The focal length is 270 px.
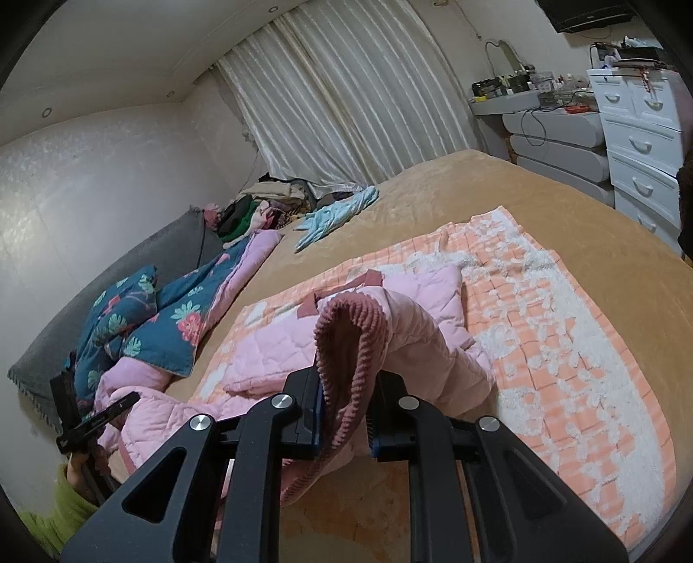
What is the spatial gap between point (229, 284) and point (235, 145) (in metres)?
2.394

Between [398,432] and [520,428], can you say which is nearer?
[398,432]

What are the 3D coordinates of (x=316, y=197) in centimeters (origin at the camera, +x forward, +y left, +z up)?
(277.5, 30.1, 94.6)

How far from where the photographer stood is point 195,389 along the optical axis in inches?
27.98

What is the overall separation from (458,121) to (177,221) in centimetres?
293.3

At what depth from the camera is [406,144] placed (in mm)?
2442

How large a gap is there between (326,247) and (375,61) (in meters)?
2.290

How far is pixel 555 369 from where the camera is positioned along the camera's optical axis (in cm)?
25.1

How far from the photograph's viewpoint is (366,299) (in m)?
0.081

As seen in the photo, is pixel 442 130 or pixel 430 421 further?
pixel 442 130

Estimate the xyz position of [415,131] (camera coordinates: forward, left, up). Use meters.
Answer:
(2.352, -0.734, 1.579)

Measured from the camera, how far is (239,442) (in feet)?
0.193

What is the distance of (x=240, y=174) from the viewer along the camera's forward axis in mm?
2898

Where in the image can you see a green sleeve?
[60, 515]

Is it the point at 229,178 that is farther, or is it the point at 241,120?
the point at 229,178

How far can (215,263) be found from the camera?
1.463 metres

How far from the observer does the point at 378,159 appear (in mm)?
2592

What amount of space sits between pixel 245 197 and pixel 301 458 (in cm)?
257.9
